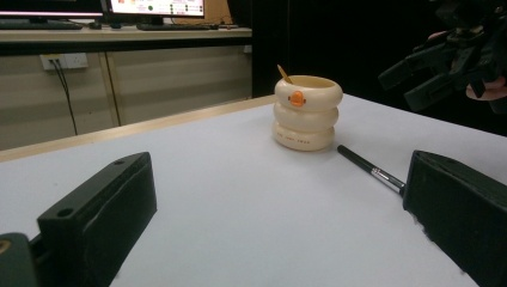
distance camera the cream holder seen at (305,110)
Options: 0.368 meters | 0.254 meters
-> 0.368 meters
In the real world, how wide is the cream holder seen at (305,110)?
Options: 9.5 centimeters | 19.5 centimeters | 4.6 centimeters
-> 9.5 centimeters
